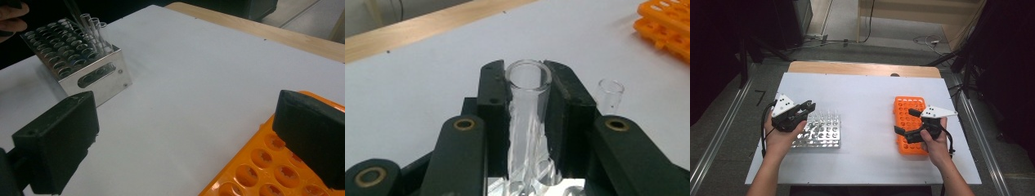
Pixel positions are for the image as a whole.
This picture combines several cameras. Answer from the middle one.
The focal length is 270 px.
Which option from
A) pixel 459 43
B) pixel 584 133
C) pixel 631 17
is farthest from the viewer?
pixel 631 17

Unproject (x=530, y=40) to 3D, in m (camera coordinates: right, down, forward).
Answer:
(0.018, -0.086, 0.395)

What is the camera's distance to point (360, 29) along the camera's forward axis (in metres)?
1.58

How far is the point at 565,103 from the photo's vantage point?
81 millimetres

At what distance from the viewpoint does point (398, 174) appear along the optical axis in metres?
0.06

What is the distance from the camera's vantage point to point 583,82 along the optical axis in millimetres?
337

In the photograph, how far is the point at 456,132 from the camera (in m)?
0.07

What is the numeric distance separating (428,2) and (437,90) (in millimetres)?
1698

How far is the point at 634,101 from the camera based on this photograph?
0.32m

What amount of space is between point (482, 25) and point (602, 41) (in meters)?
0.18

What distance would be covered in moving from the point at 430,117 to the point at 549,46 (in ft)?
0.65

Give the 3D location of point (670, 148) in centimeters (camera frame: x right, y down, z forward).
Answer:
(15.0, 4.9, 27.7)

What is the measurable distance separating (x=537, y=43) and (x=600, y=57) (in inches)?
3.49

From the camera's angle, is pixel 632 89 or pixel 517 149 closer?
pixel 517 149

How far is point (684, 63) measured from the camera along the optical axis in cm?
37.3

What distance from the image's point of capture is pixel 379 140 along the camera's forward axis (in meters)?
0.26

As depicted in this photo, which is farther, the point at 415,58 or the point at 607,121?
the point at 415,58

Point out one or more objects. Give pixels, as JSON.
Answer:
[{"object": "clear glass test tube", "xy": [529, 104]}]
